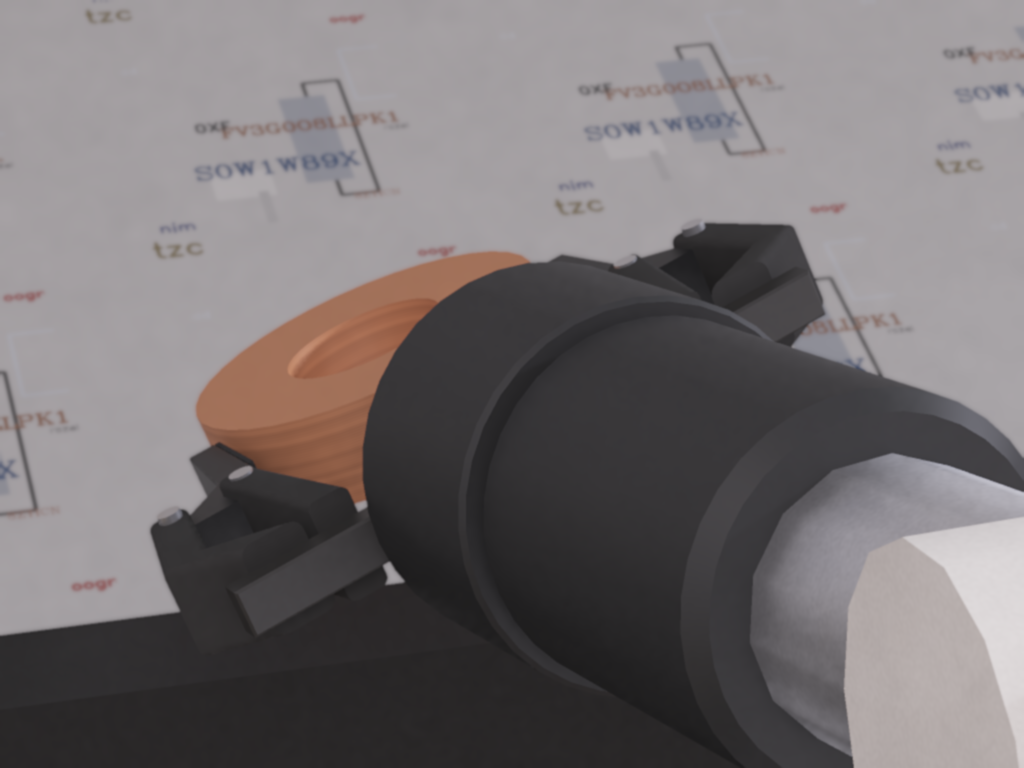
Operator: Tell me the distance from the viewpoint to pixel [344, 284].
Robot: 2.33 m.
Operator: How far away does pixel [74, 344] sit from the point where this was shot?
Robot: 2.27 m.
Operator: Which has the larger distance to the camera, pixel [779, 523] or pixel [759, 154]?
Robot: Pixel [759, 154].
Operator: Find the depth of pixel [111, 38].
Robot: 2.53 m.
